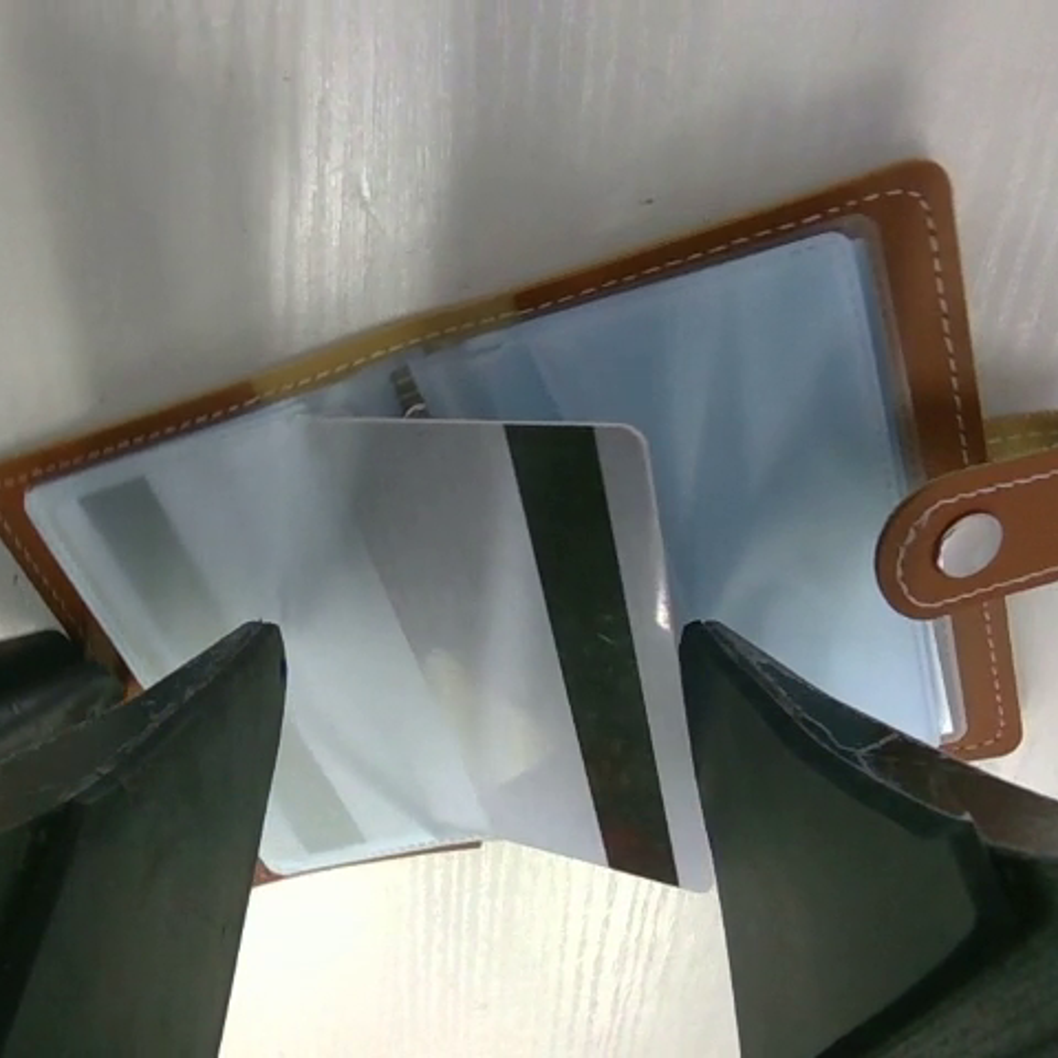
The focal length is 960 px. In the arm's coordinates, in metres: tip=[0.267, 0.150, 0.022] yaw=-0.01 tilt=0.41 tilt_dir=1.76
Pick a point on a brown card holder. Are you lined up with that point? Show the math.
Brown card holder: pixel (997, 530)
Spot straight below the gripper: (479, 634)
Gap right in the image ≈ 0.073 m
Gap up in the image ≈ 0.023 m
Image right, in the arm's axes = (cos(yaw), sin(yaw)) = (cos(-0.01), sin(-0.01)) = (1.000, -0.010)
Image up, in the arm's axes = (-sin(yaw), cos(yaw)) = (0.010, 1.000)
Move = gap right × image right + gap up × image up = 0.073 × (1.000, -0.010) + 0.023 × (0.010, 1.000) = (0.073, 0.022) m
New position = tip + move = (0.267, 0.150) + (0.073, 0.022) = (0.340, 0.172) m
Distance to move = √(0.073² + 0.022²) = 0.076 m
Lined up (within 0.02 m)? 0.076 ≥ 0.02, so no
